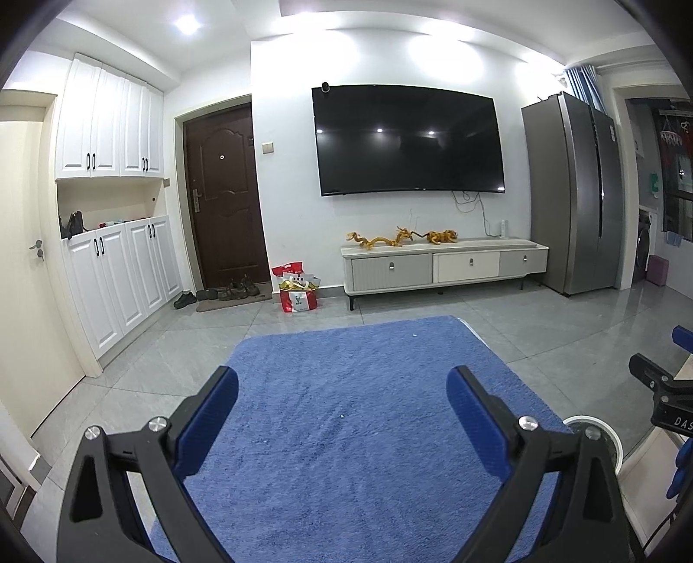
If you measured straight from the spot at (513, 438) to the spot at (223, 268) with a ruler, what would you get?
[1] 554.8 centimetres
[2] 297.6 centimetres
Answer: 2
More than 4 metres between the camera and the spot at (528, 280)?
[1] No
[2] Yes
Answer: 1
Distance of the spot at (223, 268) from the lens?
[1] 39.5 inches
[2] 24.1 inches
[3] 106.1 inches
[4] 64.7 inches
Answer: 3
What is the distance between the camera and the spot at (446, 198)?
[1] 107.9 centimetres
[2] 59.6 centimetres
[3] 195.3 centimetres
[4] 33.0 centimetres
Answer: 3
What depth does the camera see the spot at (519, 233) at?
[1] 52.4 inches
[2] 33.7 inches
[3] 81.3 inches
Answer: 3
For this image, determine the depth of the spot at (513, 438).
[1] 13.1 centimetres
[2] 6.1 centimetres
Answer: 2
